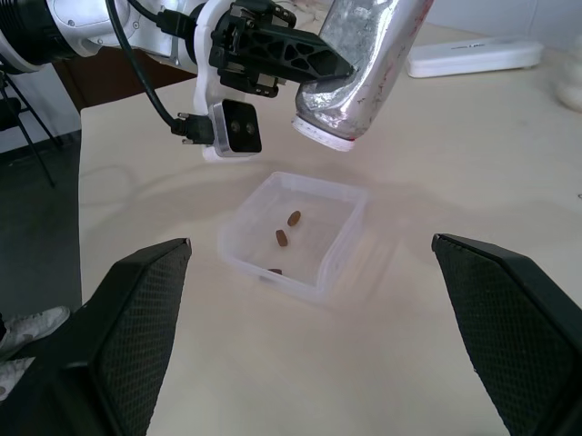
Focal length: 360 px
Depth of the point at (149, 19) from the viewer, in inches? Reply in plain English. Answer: The distance between the lens and the point at (149, 19) is 9.7 in.
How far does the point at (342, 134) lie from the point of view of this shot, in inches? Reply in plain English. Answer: The point at (342, 134) appears at a camera distance of 8.4 in.
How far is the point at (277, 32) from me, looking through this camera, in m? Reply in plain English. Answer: From the lens, the point at (277, 32) is about 0.203 m away.
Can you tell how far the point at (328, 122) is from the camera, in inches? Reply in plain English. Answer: The depth of the point at (328, 122) is 8.3 in.
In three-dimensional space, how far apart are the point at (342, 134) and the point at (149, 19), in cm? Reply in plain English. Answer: The point at (342, 134) and the point at (149, 19) are 16.0 cm apart.
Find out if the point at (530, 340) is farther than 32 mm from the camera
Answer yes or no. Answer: yes
